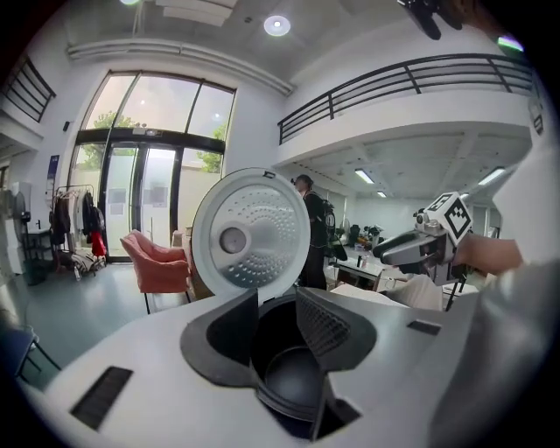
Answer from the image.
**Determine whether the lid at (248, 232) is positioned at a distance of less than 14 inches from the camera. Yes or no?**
yes

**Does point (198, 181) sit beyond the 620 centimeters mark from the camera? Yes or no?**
no

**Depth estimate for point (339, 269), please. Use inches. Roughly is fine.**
I'd estimate 75 inches.

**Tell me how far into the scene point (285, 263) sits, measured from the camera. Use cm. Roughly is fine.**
Around 30 centimeters.

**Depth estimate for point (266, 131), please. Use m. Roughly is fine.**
It's roughly 3.01 meters from the lens.

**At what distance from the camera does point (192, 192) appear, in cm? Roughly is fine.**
Somewhere near 249 centimeters.

